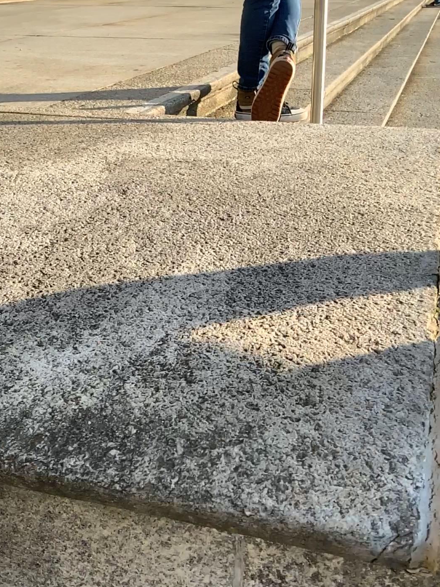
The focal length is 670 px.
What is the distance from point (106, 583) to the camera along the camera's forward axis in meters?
0.79

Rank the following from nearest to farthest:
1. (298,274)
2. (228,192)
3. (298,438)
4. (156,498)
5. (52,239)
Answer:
(156,498) → (298,438) → (298,274) → (52,239) → (228,192)

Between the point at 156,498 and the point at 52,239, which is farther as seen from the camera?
the point at 52,239

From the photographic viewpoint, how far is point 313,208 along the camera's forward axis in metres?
1.09

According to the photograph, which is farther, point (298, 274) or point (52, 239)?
point (52, 239)

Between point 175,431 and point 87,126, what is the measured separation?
1284 millimetres

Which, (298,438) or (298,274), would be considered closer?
(298,438)

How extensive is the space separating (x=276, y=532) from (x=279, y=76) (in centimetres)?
218

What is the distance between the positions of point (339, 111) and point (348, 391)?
3.12 metres

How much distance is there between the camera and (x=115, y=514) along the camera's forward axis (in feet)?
2.38

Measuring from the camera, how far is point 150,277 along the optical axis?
2.87 ft

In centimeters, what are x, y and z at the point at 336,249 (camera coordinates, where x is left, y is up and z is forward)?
(-16, 6, 94)

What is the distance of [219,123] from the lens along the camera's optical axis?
5.75 ft

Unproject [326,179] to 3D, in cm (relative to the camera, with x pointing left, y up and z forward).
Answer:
(-20, 21, 123)

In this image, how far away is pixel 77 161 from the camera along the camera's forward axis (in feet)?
4.55

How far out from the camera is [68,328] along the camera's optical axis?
76 cm

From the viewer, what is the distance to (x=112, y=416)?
24.4 inches

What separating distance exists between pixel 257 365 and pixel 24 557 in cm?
40

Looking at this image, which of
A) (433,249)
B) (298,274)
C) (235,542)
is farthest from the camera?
(433,249)

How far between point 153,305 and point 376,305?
27 cm

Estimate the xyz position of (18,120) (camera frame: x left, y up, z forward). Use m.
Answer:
(0.54, 0.46, 1.83)

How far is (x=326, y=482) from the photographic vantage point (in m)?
0.53

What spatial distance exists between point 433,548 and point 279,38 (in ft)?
7.48
